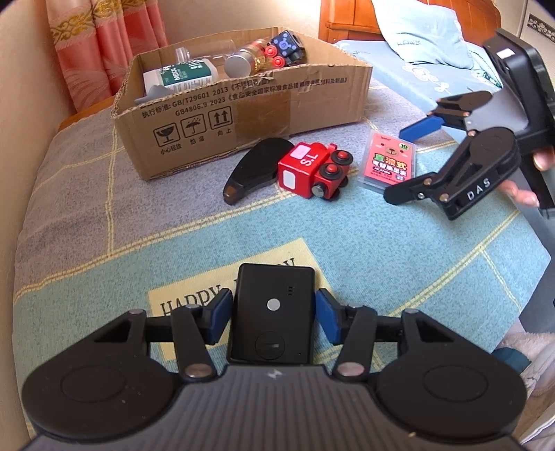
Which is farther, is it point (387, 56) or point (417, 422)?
point (387, 56)

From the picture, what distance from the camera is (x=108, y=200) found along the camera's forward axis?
213mm

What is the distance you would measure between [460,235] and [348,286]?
125mm

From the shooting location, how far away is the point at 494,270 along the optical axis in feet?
0.557

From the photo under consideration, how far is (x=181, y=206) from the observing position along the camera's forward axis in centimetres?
20.9

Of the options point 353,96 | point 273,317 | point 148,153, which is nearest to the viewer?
point 273,317

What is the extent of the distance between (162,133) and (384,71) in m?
0.812

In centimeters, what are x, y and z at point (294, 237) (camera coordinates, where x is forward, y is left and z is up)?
(19.2, -1.5, -0.3)

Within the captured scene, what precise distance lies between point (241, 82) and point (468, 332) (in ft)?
0.868

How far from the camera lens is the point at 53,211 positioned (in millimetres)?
200

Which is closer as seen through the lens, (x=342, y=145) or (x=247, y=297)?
(x=247, y=297)

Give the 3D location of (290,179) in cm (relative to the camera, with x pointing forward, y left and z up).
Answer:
(20.4, -1.3, 4.3)

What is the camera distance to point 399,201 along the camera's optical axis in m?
0.202

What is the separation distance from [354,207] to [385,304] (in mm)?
84

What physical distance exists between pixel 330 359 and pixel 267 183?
0.149 m

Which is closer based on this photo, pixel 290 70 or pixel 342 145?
pixel 290 70

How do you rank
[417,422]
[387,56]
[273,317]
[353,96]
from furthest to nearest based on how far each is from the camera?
1. [387,56]
2. [353,96]
3. [273,317]
4. [417,422]

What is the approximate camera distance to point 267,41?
35.6cm

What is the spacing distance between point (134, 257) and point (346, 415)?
0.187 m

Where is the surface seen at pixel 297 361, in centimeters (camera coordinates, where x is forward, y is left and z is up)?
(12.8, -1.3, -6.9)

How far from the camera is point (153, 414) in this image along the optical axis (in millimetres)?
42

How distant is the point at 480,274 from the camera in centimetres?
16.8

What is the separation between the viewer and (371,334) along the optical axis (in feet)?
0.253
